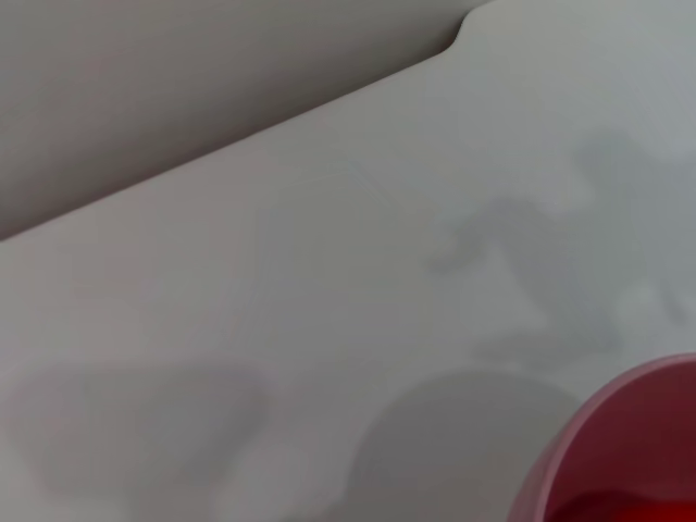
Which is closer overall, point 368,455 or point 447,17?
point 368,455

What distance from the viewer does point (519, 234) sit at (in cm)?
36.3

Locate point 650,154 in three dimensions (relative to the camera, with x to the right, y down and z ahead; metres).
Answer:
(0.191, -0.067, 0.413)

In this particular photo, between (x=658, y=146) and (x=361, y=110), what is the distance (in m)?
0.188

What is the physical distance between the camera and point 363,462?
28.3 cm

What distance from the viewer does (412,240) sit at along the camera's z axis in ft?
1.150

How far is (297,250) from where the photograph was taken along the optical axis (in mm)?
337

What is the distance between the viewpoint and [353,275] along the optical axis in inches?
13.13

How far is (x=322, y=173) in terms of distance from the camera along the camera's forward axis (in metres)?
0.368

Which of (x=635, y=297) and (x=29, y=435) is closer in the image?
(x=29, y=435)

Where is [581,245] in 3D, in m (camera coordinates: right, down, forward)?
(0.132, -0.010, 0.365)

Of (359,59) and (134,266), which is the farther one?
(359,59)

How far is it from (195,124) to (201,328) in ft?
0.435

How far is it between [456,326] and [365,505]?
98mm

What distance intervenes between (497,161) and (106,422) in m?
0.255

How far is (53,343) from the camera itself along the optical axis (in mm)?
293

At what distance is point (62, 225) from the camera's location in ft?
1.076
